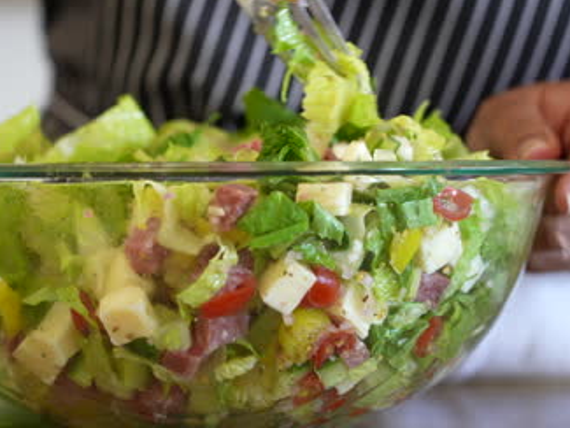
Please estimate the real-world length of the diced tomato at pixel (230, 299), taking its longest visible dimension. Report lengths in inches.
0.8 in
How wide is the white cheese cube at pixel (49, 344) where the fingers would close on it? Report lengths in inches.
0.7 in
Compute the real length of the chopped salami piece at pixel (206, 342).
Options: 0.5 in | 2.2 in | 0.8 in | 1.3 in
1.3 in
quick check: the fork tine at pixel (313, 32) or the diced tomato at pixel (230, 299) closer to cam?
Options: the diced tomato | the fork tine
the diced tomato
